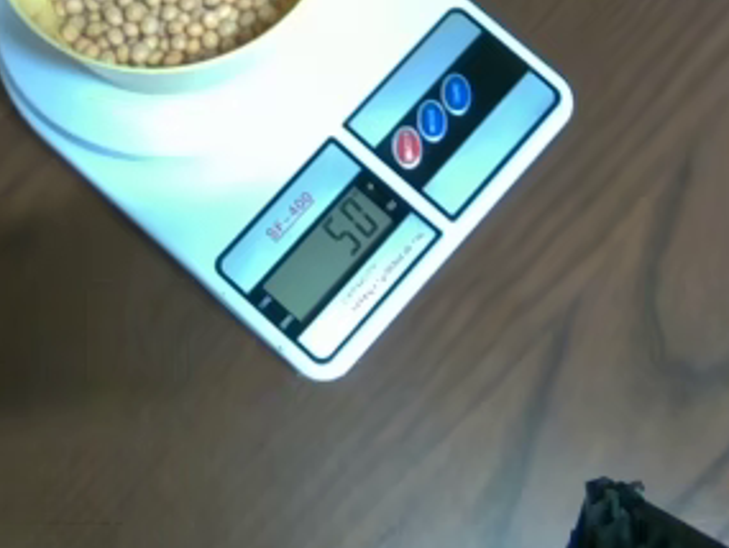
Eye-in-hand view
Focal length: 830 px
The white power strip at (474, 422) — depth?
I don't see a white power strip.
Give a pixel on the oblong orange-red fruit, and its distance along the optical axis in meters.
I don't see an oblong orange-red fruit.
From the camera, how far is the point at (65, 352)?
0.310 m
